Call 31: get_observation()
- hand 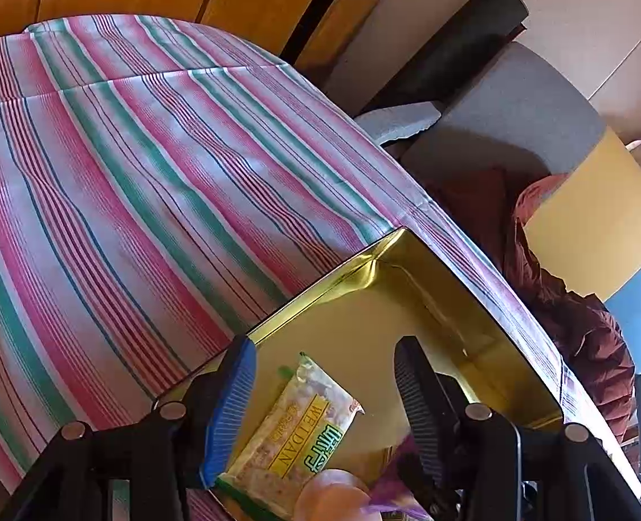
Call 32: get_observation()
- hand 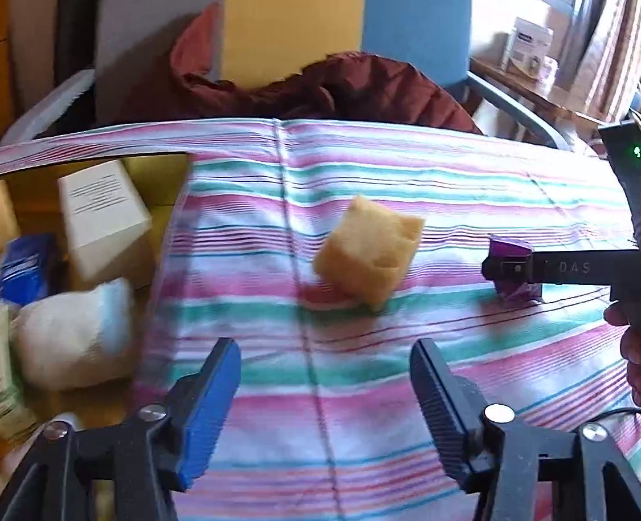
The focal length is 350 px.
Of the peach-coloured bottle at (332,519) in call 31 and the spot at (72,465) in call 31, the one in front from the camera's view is the spot at (72,465) in call 31.
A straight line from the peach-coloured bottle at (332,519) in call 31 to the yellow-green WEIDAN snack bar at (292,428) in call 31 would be fifty-nine millimetres long.
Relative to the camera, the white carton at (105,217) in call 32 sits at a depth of one hundred eighty-two millimetres.
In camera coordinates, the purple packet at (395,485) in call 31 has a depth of one hundred fifty-eight millimetres.
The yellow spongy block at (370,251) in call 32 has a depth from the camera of two hundred twenty-two millimetres.
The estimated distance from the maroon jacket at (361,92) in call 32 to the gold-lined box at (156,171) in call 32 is four hundred sixty-four millimetres.
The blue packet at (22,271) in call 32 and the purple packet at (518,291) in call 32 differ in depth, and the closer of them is the blue packet.
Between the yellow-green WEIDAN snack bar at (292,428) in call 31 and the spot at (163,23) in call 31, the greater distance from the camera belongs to the spot at (163,23) in call 31.
